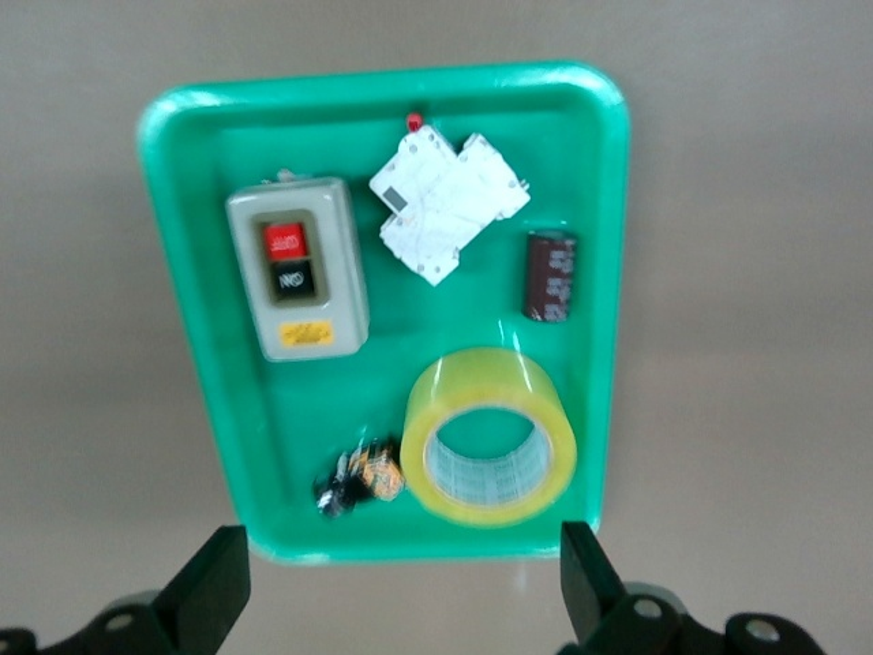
**Question:** The green tray near (206, 340) to the right of the gripper?
**Answer:** no

**Question:** Which way do you shift the gripper sideways to widen the gap between it and the white breaker?
**Answer:** left

**Question:** Does the dark capacitor fall outside a 400 mm radius around the gripper's fingertips?
**Answer:** no

**Question:** Toward which side of the frame must the dark capacitor be moved to get to the grey switch box near (293, 266)? Say left or right.
**Answer:** left

**Question:** Which side should the gripper move toward to decrease its distance from the small component?
**Answer:** left

**Question:** To reach the white breaker, which vertical direction in the picture must the green tray near (206, 340) travel?
**Answer:** up

**Question:** Image-space vertical direction needed to move the small component onto the white breaker: up or down?
**Answer:** up

